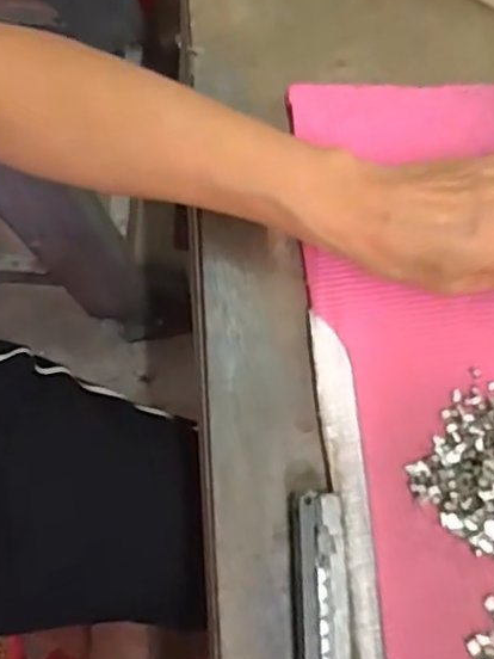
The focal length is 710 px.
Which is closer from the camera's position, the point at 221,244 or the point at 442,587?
the point at 442,587

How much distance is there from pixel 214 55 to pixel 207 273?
0.468ft

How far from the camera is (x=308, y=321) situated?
40.0 centimetres

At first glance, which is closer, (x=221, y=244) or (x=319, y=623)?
(x=319, y=623)

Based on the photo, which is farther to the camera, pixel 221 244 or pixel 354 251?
pixel 221 244

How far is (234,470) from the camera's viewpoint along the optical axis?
1.272 ft

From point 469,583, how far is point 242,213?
0.21m

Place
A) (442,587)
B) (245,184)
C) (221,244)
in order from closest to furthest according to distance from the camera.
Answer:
(245,184) < (442,587) < (221,244)

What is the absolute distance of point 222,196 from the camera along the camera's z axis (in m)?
0.35

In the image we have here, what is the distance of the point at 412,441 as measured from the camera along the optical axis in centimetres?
38.9

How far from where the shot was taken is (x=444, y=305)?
1.318 ft

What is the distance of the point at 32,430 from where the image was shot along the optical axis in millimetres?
549

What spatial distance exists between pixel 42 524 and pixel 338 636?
0.29 m

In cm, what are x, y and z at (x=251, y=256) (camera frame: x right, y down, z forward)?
(0.2, -4.5, 42.0)

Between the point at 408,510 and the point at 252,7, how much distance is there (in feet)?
1.02

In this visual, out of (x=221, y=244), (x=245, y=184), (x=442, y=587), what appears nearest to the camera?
(x=245, y=184)

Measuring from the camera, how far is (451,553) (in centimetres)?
38.2

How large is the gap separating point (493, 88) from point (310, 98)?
119mm

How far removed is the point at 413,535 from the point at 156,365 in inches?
29.81

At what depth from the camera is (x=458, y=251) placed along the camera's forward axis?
0.35m

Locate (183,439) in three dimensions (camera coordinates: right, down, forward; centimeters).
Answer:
(-5.2, 8.5, 58.7)

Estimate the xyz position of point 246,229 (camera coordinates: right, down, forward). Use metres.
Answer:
(-0.001, -0.061, 0.418)

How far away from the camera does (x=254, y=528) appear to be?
383mm
